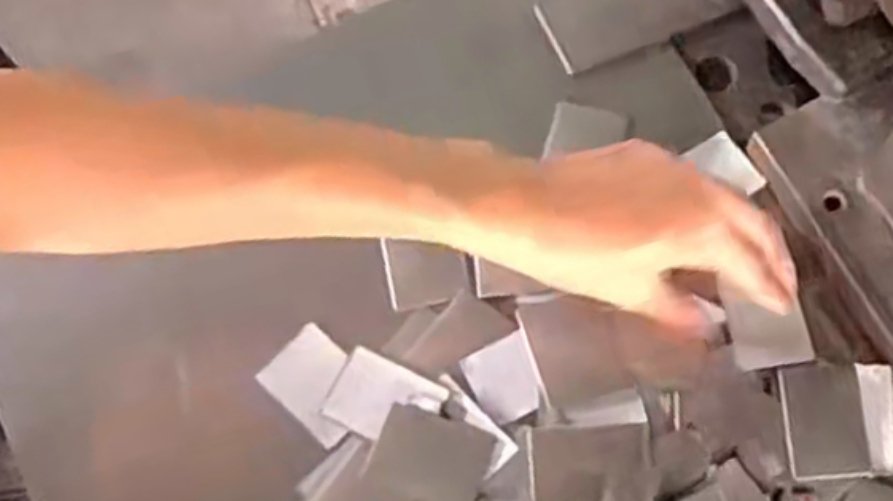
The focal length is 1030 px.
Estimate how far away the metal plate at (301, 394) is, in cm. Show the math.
Endpoints: (273, 357), (348, 432)
Physical size ≈ 4.6 cm
Apparent size = √((348 - 273)² + (432 - 357)²) = 106 px
Depth = focal length · physical size / apparent size = 1030 · 4.6 / 106 = 44.7 cm
